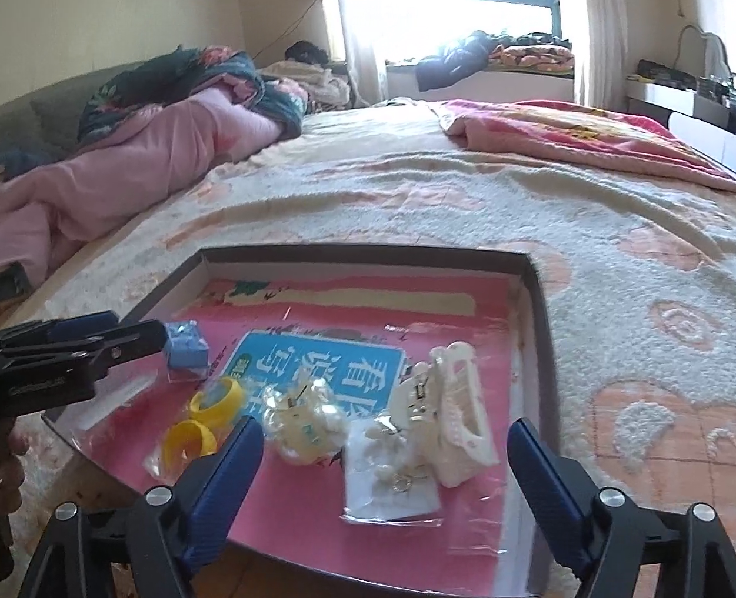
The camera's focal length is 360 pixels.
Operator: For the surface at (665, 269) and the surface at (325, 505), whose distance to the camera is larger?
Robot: the surface at (665, 269)
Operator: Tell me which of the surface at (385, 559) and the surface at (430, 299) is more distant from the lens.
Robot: the surface at (430, 299)
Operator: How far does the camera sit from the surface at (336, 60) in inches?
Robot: about 87.0 inches
